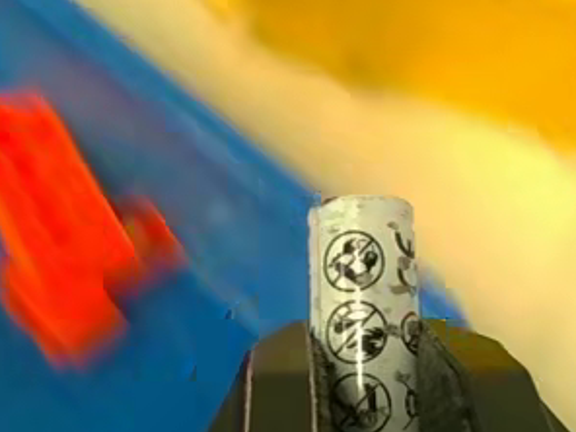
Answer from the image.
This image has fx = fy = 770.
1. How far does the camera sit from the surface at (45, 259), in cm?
approx. 21.3 cm
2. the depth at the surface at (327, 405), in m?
approx. 0.082 m
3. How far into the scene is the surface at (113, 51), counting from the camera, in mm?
approx. 212 mm
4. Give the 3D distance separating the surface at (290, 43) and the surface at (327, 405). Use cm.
approx. 22.1 cm
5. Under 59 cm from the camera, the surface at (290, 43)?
yep
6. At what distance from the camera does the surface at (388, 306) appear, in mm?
approx. 93 mm
